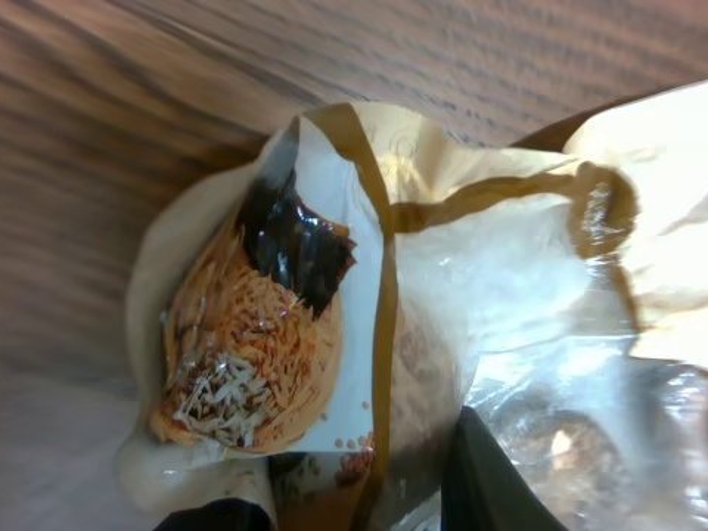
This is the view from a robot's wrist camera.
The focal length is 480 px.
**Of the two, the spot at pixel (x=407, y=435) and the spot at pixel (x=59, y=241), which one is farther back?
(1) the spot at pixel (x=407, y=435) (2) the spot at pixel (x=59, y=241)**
2

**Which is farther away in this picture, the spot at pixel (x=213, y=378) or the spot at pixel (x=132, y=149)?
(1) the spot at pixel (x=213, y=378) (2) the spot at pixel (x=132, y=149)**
2

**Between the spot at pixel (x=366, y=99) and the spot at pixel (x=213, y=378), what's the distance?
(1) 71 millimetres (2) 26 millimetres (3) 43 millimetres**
1

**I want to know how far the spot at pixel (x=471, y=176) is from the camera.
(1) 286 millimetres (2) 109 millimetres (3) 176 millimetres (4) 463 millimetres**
2

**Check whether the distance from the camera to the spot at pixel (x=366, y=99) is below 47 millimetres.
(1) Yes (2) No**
2

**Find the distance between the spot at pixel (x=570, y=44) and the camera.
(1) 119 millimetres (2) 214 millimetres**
1

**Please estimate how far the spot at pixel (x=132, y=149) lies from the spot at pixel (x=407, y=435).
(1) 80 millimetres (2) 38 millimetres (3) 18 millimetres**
1

